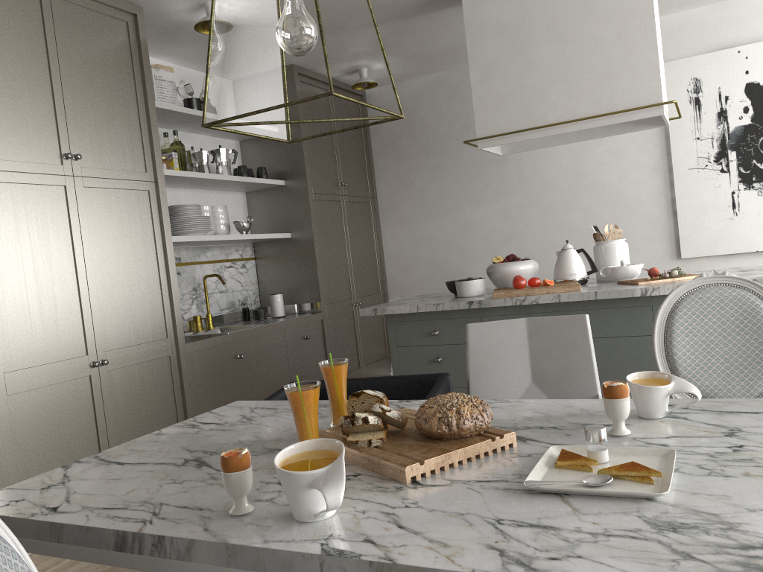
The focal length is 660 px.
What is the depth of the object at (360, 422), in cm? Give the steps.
Opposite edges: (339, 426), (380, 419)
True span ≈ 8.5 cm
Span in pixels = √((380 - 339)² + (426 - 419)²) = 42 px
Depth = focal length · true span / span in pixels = 660 · 8.5 / 42 = 133.6 cm
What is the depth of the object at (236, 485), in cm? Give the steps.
Opposite edges: (234, 448), (242, 515)
True span ≈ 10.9 cm
Span in pixels = √((242 - 234)² + (515 - 448)²) = 67 px
Depth = focal length · true span / span in pixels = 660 · 10.9 / 67 = 107.4 cm
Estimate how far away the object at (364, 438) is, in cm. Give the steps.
Opposite edges: (346, 441), (386, 437)
True span ≈ 7.9 cm
Span in pixels = √((386 - 346)² + (441 - 437)²) = 40 px
Depth = focal length · true span / span in pixels = 660 · 7.9 / 40 = 130.3 cm
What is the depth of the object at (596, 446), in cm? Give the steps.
Opposite edges: (597, 424), (600, 464)
True span ≈ 6.8 cm
Span in pixels = √((600 - 597)² + (464 - 424)²) = 40 px
Depth = focal length · true span / span in pixels = 660 · 6.8 / 40 = 112.2 cm
